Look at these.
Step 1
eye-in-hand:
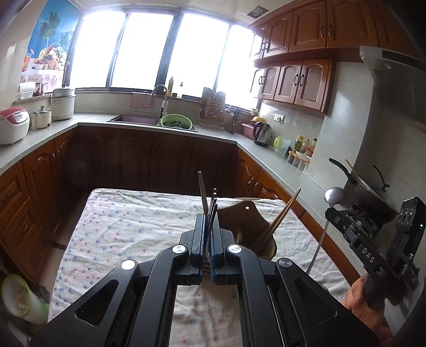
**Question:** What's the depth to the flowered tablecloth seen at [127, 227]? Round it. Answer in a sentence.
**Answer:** The flowered tablecloth seen at [127, 227] sits about 15 inches away.

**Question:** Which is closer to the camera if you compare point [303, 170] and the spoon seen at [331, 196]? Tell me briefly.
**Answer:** The spoon seen at [331, 196].

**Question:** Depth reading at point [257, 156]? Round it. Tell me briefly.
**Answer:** 44 inches or so.

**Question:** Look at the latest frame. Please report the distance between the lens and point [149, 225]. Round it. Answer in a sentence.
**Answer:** I'd say 16 inches.

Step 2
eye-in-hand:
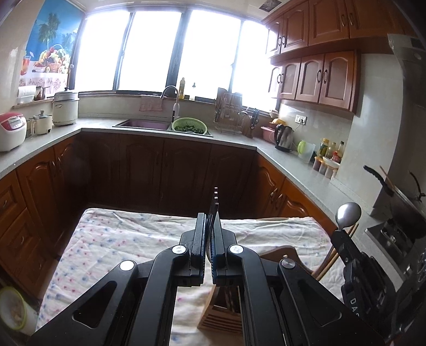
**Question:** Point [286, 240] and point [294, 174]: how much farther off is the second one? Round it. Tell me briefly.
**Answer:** 16 inches, approximately.

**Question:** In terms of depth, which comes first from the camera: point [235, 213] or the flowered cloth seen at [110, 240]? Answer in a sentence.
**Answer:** That would be the flowered cloth seen at [110, 240].

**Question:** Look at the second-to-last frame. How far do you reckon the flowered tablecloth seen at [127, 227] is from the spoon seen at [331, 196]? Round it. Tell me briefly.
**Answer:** About 18 inches, straight-line.

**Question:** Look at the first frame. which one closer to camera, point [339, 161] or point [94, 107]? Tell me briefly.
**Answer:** Looks like point [339, 161].

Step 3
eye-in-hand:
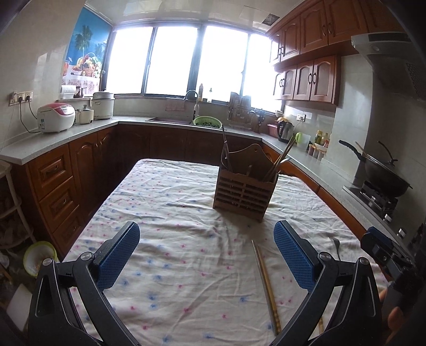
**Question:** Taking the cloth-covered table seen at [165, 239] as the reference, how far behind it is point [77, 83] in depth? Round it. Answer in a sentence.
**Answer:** It's 38 inches deeper.

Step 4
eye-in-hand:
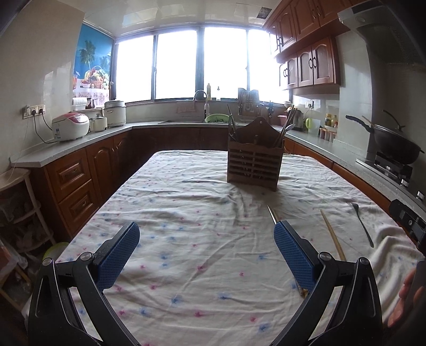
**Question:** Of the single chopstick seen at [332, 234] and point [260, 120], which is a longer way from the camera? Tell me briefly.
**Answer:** Looks like point [260, 120].

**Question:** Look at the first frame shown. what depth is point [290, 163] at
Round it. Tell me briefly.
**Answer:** Looks like 47 inches.

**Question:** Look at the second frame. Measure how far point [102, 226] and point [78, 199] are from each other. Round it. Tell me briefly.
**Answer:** approx 44 inches

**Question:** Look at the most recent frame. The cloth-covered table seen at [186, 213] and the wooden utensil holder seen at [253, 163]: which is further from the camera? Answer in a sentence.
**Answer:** The wooden utensil holder sits farther back.

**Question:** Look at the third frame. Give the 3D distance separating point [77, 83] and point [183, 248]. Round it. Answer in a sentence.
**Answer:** My estimate is 84 inches.

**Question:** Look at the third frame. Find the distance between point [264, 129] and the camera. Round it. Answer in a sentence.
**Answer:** The camera is 75 inches from point [264, 129].

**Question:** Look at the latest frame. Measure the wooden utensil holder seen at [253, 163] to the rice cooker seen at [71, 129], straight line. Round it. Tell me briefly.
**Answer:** About 49 inches, straight-line.

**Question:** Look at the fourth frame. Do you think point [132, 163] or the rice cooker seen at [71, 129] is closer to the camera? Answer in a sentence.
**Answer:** The rice cooker seen at [71, 129] is closer to the camera.

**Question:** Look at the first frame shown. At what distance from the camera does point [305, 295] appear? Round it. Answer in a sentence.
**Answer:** That's 2 inches.

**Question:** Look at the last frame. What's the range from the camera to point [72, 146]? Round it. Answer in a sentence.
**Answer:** The depth is 30 inches.

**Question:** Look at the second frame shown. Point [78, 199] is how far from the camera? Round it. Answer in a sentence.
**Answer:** I'd say 43 inches.

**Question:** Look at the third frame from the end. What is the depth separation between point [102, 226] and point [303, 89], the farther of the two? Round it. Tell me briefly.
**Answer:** Around 30 inches, I think.

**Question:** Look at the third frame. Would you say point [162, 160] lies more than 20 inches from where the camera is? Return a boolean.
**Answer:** True

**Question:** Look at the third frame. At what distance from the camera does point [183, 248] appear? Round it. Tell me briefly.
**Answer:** Depth: 12 inches.

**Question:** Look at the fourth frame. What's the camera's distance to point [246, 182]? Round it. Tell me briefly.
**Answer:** Depth: 17 inches.

